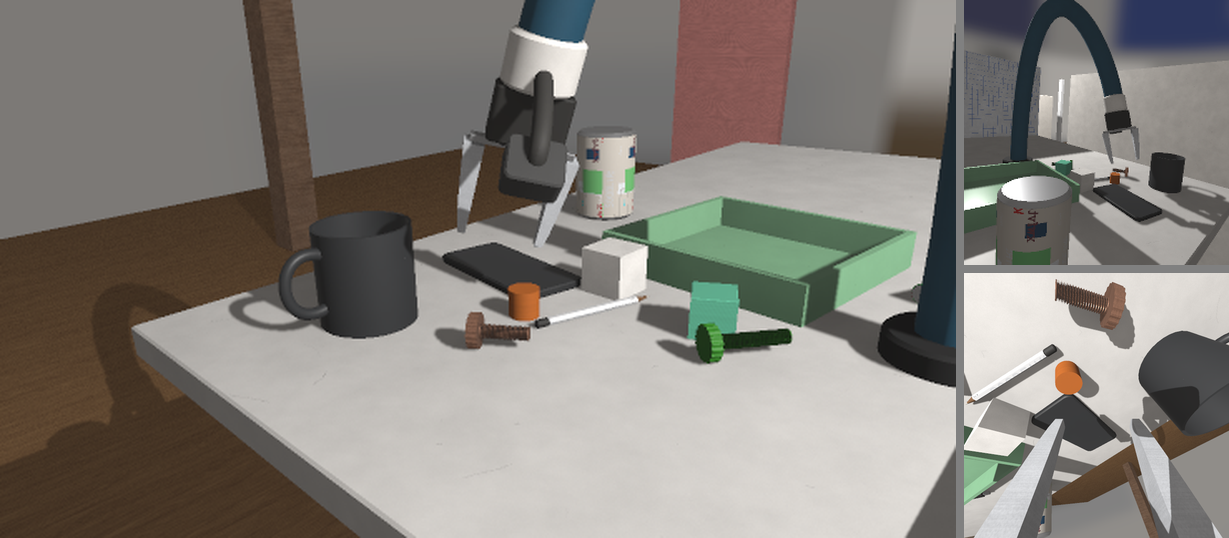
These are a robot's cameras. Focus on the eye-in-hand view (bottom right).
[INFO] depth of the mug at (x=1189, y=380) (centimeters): 10.5
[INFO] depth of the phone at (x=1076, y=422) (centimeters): 19.6
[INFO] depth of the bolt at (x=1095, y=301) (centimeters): 9.2
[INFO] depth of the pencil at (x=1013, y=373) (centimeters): 12.4
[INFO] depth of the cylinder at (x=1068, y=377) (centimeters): 12.1
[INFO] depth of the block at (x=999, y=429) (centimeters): 12.5
